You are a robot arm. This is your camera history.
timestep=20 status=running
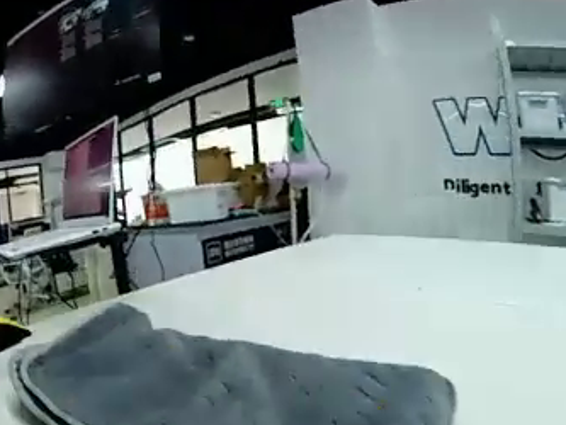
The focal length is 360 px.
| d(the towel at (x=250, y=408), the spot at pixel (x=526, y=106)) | 2.23 metres |
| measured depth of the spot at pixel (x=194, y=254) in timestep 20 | 2.28 metres |
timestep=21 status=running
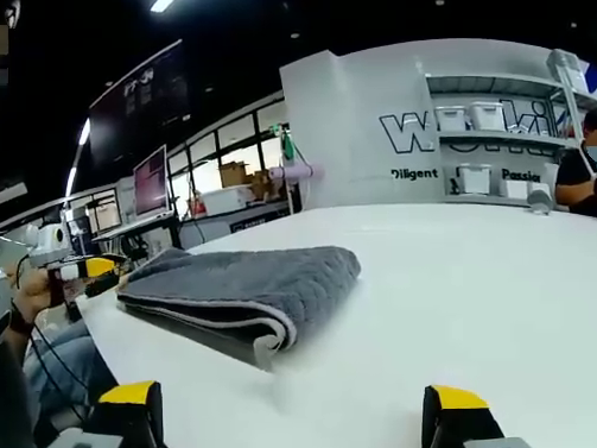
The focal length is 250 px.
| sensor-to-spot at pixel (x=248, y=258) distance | 0.34 metres |
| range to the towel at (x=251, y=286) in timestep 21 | 0.24 metres |
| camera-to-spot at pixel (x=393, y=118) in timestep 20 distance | 2.65 metres |
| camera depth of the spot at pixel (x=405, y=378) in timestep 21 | 0.13 metres |
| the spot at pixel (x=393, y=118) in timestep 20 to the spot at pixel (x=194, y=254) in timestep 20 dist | 1.79 metres |
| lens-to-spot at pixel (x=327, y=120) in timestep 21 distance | 2.75 metres |
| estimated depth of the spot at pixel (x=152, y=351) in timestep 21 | 0.20 metres |
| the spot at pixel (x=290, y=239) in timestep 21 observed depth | 0.64 metres |
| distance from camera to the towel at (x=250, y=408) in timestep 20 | 0.20 metres |
